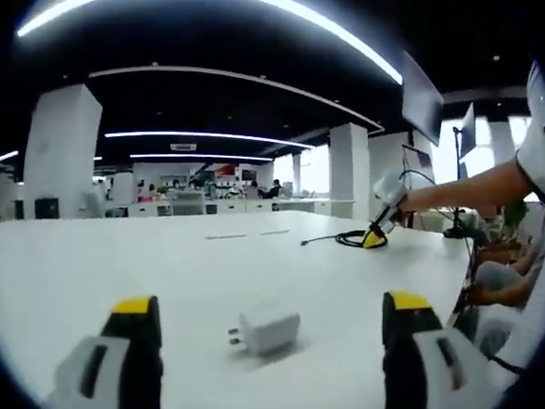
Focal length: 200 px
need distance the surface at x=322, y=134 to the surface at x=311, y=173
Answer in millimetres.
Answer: 1334 millimetres
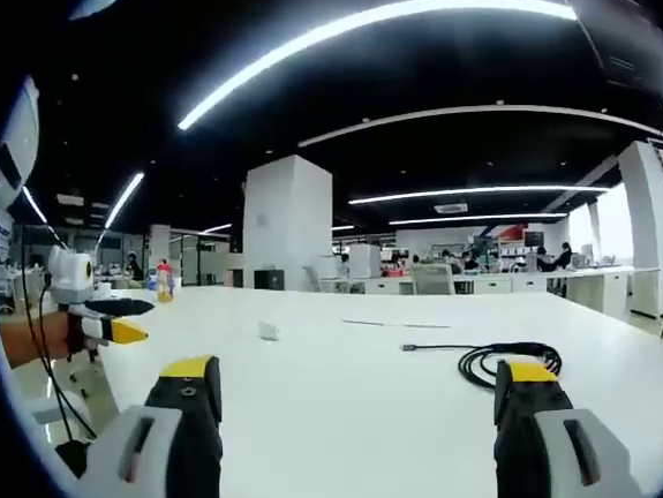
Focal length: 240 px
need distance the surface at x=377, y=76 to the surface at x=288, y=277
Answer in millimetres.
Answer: 2818 millimetres
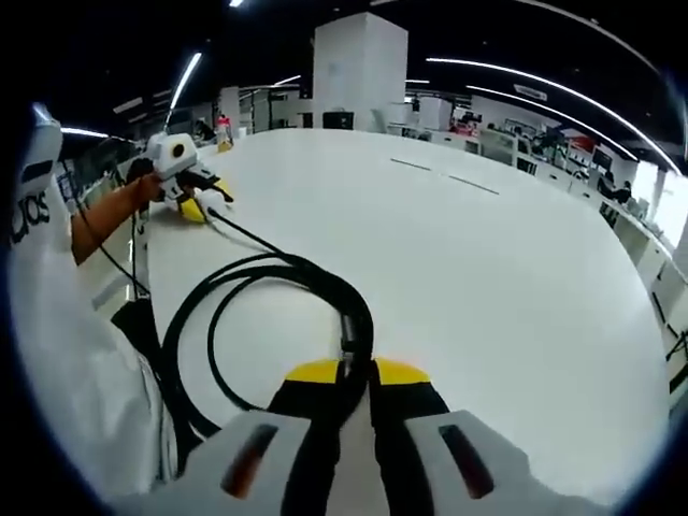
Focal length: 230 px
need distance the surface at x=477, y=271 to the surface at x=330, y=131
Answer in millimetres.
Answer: 1347 millimetres
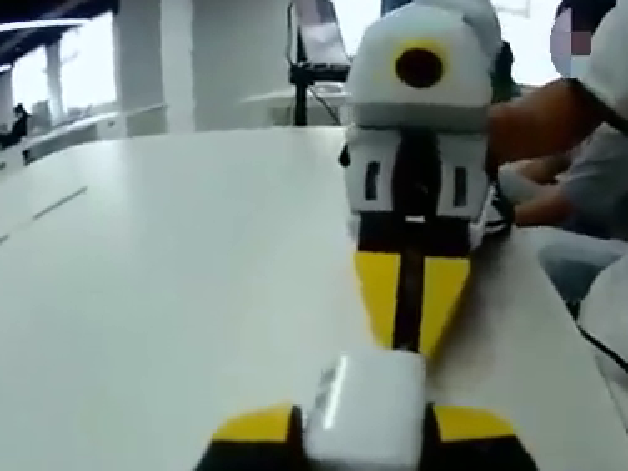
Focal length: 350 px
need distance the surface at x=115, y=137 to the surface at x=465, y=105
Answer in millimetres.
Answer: 3496 millimetres
